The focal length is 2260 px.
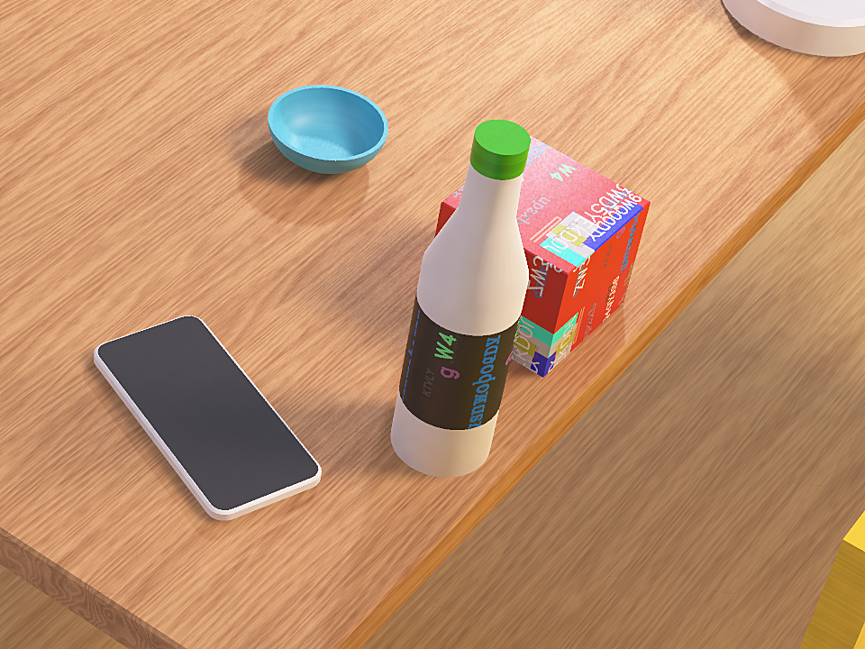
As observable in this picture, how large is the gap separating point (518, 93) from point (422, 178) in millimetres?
128

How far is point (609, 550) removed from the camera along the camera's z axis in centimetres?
237.7

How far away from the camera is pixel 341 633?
4.026 ft

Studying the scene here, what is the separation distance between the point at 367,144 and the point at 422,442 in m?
0.29

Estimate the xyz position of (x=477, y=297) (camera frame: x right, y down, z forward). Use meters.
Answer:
(0.024, -0.015, 1.228)

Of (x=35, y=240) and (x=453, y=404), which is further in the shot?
(x=35, y=240)

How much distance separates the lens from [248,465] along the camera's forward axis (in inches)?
51.05

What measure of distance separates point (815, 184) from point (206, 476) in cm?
173.8

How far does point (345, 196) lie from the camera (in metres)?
1.50

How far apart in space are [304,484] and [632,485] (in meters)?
1.20

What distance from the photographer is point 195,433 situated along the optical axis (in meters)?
1.31

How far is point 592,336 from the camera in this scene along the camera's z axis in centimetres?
143.0

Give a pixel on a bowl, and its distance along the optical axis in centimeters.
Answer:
(327, 128), 154.0 centimeters

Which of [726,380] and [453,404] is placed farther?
[726,380]

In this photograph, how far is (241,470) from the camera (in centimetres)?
129.3

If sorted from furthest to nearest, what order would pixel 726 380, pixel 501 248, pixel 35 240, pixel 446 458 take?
1. pixel 726 380
2. pixel 35 240
3. pixel 446 458
4. pixel 501 248

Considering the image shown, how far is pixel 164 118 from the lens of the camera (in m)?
1.53

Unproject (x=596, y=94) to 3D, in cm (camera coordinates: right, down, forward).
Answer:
(11.8, -16.5, 162.0)
